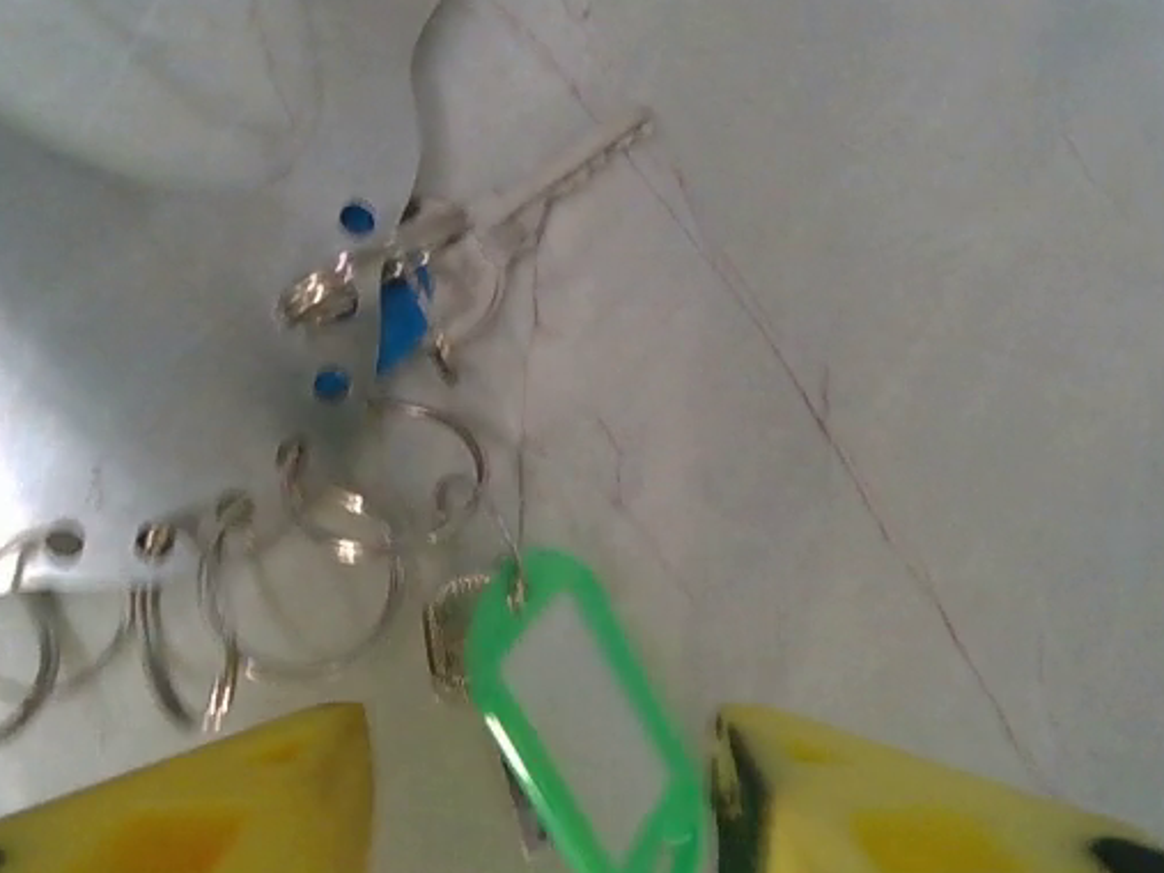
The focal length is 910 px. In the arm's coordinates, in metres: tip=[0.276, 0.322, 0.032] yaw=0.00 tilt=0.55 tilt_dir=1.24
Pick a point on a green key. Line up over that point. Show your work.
Green key: pixel (584, 743)
Going straight down, the gripper lands at: (514, 711)
Error right in the picture ≈ 0.009 m
Error up in the picture ≈ -0.005 m
Picture right, in the arm's axes = (cos(yaw), sin(yaw)) = (cos(0.00), sin(0.00)) = (1.000, 0.000)
Picture up, in the arm's axes = (-sin(yaw), cos(yaw)) = (0.000, 1.000)
Move = error right × picture right + error up × picture up = 0.009 × (1.000, 0.000) + (-0.005) × (0.000, 1.000) = (0.009, -0.005) m
New position = tip + move = (0.276, 0.322) + (0.009, -0.005) = (0.285, 0.317) m
Length of the move = √(0.009² + (-0.005)²) = 0.010 m
Already lined up (within 0.02 m)? 0.010 < 0.02, so yes
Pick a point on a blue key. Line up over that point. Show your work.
Blue key: pixel (400, 318)
Going straight down, the gripper lands at: (514, 711)
Error right in the picture ≈ -0.013 m
Error up in the picture ≈ 0.048 m
Picture right, in the arm's axes = (cos(yaw), sin(yaw)) = (cos(0.00), sin(0.00)) = (1.000, 0.000)
Picture up, in the arm's axes = (-sin(yaw), cos(yaw)) = (0.000, 1.000)
Move = error right × picture right + error up × picture up = -0.013 × (1.000, 0.000) + 0.048 × (0.000, 1.000) = (-0.013, 0.048) m
New position = tip + move = (0.276, 0.322) + (-0.013, 0.048) = (0.263, 0.370) m
Length of the move = √((-0.013)² + 0.048²) = 0.050 m
Already lined up (within 0.02 m)? 0.050 ≥ 0.02, so no
